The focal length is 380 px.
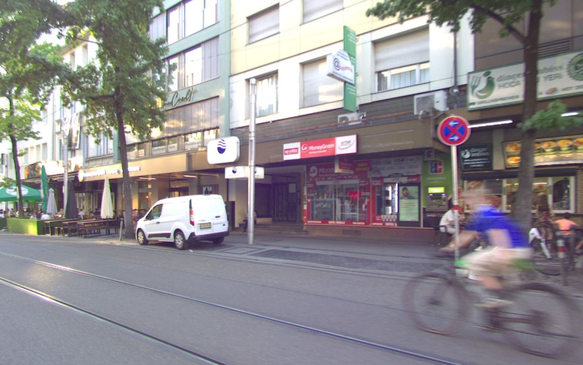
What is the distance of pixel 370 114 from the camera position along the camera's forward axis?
1475 centimetres

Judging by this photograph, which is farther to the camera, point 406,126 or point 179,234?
point 179,234

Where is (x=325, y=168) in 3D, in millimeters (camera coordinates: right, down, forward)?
(1395, -570, 15869)

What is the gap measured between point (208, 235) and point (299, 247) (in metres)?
3.16

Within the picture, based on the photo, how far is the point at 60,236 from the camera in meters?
20.5

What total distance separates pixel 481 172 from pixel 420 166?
200cm

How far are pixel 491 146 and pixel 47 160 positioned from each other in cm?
3627

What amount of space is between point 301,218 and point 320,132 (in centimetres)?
746

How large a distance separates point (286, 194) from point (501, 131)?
11440 mm

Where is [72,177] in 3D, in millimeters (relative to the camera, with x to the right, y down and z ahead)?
(-14616, -325, 25455)

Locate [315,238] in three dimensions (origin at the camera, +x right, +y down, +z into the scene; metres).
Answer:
(0.94, 2.15, 15.09)

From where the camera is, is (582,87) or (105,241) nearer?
(582,87)

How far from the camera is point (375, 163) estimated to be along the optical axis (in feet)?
47.6

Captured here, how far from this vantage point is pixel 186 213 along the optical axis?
12910 mm

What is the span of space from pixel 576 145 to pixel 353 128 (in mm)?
5963

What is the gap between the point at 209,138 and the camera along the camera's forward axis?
20254 millimetres

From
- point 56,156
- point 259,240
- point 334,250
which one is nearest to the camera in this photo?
point 334,250

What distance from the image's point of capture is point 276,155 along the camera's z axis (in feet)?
46.8

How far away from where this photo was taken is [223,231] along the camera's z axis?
13641 mm

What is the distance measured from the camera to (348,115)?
14.4m

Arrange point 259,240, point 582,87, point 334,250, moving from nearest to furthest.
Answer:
1. point 582,87
2. point 334,250
3. point 259,240

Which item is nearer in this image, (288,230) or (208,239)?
(208,239)

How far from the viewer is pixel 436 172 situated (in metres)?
13.1
